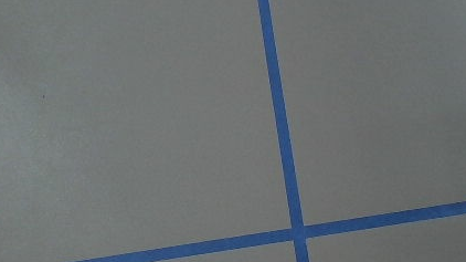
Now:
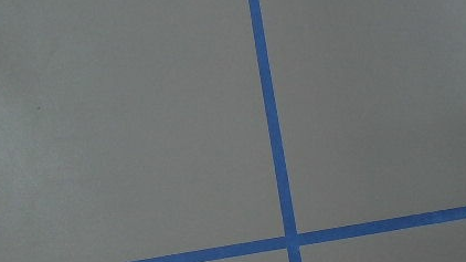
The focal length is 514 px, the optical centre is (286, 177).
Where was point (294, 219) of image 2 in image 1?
[300, 211]
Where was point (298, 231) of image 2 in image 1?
[305, 223]
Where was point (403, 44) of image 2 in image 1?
[412, 36]
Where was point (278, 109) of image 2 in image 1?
[286, 100]
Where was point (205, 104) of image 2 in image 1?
[212, 94]
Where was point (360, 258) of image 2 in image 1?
[367, 251]
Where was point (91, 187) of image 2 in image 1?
[95, 176]
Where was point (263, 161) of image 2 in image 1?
[270, 153]
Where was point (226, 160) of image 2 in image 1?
[233, 151]
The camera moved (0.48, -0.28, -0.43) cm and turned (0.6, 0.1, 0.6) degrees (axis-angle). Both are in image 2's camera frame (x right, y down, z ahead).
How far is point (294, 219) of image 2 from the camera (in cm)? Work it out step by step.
In image 1: (300, 211)
Lens distortion: small
With the camera's turn undone = (300, 211) rotated by (-0.6, -0.1, -0.6) degrees = (299, 216)
Disparity in x = 299 - 294 = 5 px, too small to triangulate
Estimated depth ~ 42.4 cm
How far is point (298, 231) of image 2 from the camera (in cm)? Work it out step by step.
In image 1: (305, 223)
Lens distortion: small
With the camera's turn undone = (305, 223) rotated by (-0.6, -0.1, -0.6) degrees = (305, 228)
Disparity in x = 305 - 298 = 7 px, too small to triangulate
Estimated depth ~ 42.0 cm
